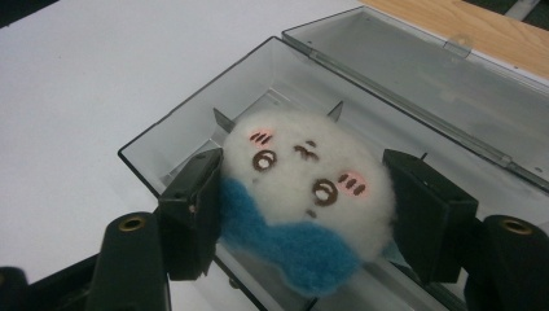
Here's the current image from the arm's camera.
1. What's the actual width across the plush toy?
5.3 cm
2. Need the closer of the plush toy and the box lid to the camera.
The plush toy
